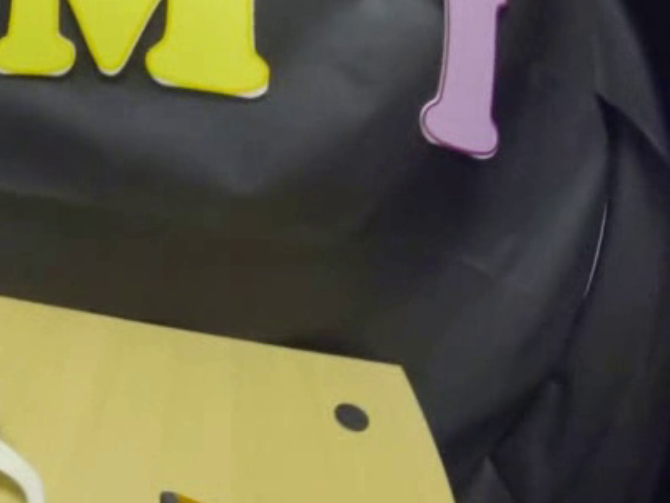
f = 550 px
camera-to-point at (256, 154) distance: 25.2 inches
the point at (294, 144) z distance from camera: 25.3 inches
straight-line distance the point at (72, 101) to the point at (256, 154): 9.6 inches
